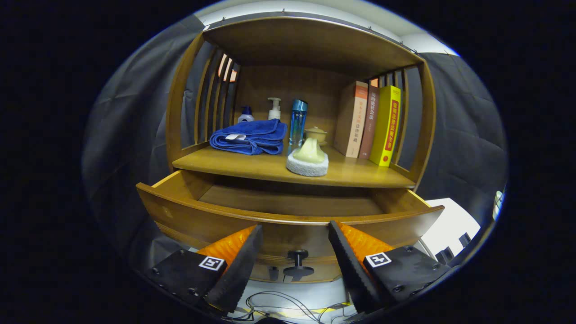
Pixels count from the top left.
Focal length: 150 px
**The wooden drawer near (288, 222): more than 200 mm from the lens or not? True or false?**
false

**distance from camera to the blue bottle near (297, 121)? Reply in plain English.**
Close to 514 mm.

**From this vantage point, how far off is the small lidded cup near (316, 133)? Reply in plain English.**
About 496 mm from the camera.

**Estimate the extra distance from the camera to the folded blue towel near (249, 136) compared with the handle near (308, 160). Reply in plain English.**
Approximately 93 mm.

